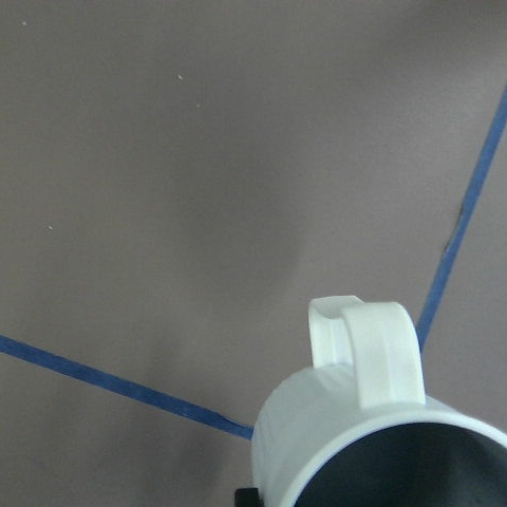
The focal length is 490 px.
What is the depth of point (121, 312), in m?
0.31
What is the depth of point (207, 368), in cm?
32.2
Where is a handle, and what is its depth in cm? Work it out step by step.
Pixel: (370, 337)
Edge pixels: (361, 301), (371, 406)
Apparent span = √((371 − 361)² + (406 − 301)²) = 105 px
True span ≈ 3.7 cm
Distance = focal length × true span ÷ apparent span = 490 × 3.7 ÷ 105 = 17.3 cm
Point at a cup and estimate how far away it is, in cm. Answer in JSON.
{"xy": [351, 433], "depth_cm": 16.4}
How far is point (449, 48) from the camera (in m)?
0.33
